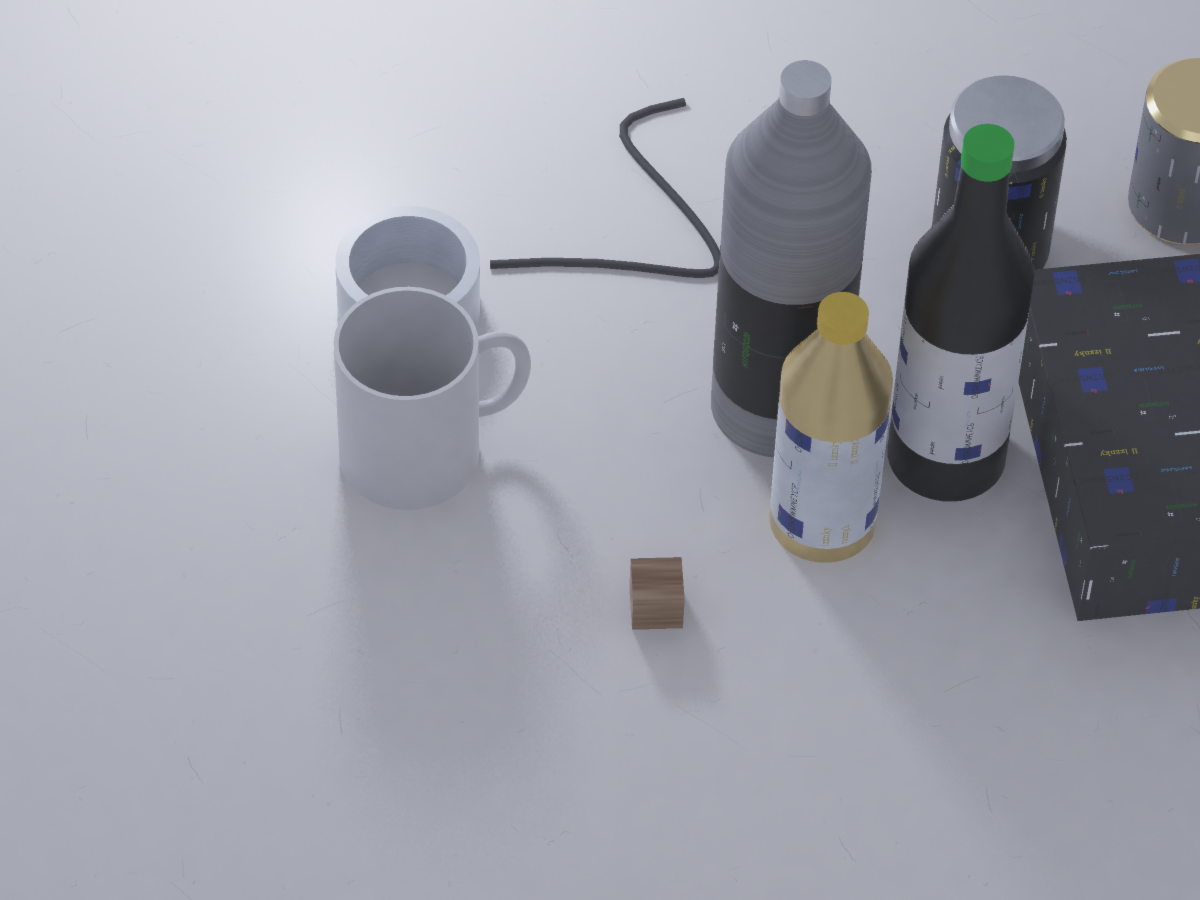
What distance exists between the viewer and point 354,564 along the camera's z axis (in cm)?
271.4

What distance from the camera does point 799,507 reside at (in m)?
2.683

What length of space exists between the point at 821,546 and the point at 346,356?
1.047 ft

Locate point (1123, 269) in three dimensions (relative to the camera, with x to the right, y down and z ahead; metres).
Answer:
(0.334, -0.115, 2.768)

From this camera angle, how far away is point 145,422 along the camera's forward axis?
109.36 inches

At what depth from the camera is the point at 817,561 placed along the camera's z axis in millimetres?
2720

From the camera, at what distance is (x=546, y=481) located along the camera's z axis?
275.5 centimetres

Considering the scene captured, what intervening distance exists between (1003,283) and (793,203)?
0.136 meters

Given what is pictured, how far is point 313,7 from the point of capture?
2.998m

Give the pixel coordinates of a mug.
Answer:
(414, 361)

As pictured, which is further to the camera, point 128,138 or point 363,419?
point 128,138

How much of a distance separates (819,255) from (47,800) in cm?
56.7

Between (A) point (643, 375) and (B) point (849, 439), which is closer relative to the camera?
(B) point (849, 439)

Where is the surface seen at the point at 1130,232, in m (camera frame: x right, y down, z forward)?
(0.353, -0.145, 2.889)

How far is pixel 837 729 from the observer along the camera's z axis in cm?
264.6

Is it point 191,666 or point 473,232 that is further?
point 473,232

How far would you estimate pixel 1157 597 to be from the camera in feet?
8.818

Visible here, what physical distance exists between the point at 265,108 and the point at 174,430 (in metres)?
0.279
